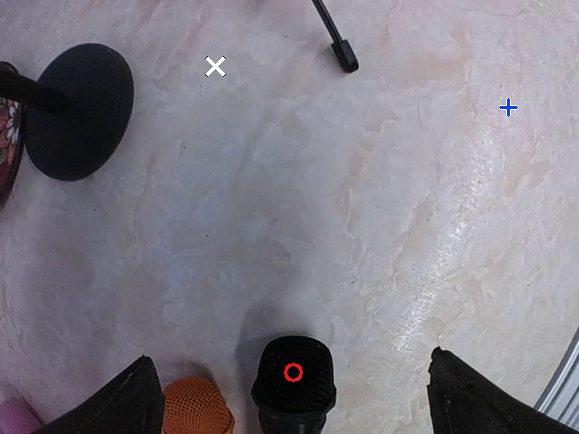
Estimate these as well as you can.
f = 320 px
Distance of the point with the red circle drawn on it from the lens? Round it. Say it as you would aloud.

Sixteen centimetres.

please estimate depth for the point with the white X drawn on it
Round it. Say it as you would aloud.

Nineteen centimetres.

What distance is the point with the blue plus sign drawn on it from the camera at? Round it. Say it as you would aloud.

Eighteen centimetres.

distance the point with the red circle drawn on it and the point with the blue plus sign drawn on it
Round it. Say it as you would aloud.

Twenty-two centimetres.

